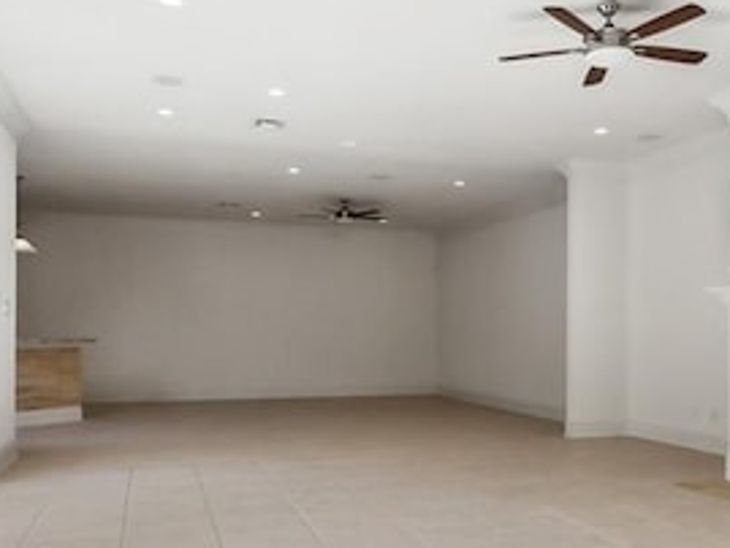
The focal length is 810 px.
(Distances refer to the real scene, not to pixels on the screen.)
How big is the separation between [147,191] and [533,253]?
5.52 meters

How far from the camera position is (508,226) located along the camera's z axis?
42.2ft

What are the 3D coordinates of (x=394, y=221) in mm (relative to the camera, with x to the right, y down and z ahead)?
(586, -864, 13939)

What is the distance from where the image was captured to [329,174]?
33.5ft

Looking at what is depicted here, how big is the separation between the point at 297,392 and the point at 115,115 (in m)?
7.94

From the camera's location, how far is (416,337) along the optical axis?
15.4 m

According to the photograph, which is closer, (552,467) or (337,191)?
(552,467)

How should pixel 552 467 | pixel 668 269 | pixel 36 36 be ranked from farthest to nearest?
pixel 668 269
pixel 552 467
pixel 36 36

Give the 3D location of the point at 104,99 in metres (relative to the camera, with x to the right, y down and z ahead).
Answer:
(-2.10, -1.42, 7.32)

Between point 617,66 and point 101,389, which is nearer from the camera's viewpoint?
point 617,66

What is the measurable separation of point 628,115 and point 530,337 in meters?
5.40

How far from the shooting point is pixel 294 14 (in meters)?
5.19

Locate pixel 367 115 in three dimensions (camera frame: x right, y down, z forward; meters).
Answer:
(0.08, -1.39, 7.44)

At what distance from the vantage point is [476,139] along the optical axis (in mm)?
8123

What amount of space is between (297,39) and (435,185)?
5225 millimetres

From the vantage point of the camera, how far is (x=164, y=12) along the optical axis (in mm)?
5283

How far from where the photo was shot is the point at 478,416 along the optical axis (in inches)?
451

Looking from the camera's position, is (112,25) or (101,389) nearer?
(112,25)

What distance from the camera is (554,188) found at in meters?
10.6

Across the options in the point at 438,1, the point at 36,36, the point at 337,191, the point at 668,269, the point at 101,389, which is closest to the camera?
the point at 438,1

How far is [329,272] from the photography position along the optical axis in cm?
1514

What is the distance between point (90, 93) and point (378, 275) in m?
8.65

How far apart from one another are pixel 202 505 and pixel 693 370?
504cm
